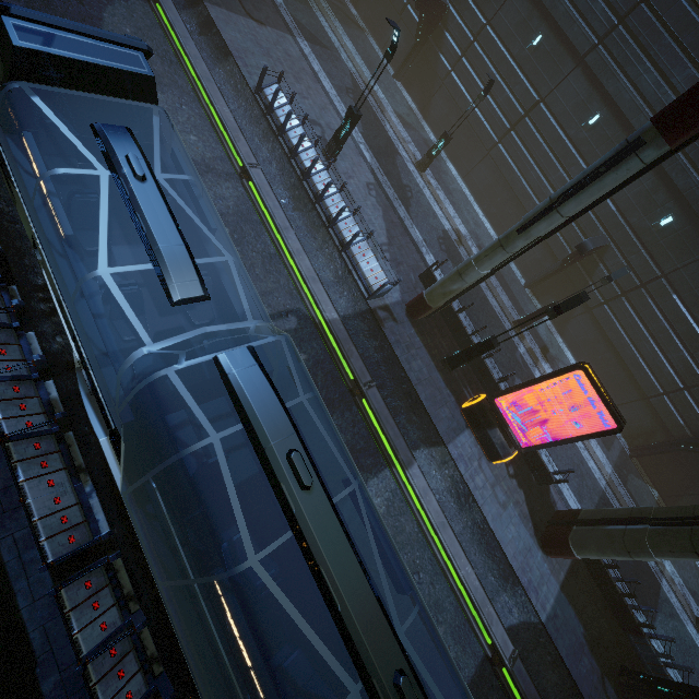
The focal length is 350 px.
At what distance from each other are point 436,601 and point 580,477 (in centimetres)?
1050

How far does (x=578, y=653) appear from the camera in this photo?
41.1ft

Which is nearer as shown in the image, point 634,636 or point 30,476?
point 30,476

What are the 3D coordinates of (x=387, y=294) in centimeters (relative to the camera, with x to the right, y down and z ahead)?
(161, -236, 1494)

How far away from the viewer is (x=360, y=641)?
3957mm

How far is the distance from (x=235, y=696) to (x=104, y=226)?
314 inches

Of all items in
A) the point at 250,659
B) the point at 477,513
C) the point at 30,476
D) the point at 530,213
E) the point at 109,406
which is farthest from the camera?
the point at 477,513

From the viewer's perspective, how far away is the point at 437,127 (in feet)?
81.9

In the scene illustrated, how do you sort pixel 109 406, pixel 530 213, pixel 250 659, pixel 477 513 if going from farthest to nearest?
1. pixel 477 513
2. pixel 530 213
3. pixel 109 406
4. pixel 250 659

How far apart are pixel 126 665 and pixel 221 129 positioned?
1729cm

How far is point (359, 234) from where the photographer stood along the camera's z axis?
569 inches

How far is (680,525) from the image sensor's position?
1110cm

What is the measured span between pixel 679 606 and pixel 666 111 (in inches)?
886

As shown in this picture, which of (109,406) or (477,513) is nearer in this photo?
(109,406)

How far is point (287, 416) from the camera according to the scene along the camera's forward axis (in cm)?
457

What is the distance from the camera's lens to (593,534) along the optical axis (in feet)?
40.9

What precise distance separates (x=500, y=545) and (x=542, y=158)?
21.1 m

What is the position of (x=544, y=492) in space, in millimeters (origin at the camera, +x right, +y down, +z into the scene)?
(8520, 6229, 15273)

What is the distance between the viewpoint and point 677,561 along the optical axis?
754 inches

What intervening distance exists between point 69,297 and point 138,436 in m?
2.70

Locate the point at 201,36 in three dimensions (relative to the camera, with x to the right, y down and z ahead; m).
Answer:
(-6.93, -14.65, 16.36)

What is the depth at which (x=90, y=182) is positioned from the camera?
7.04 m

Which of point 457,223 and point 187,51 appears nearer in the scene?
point 187,51
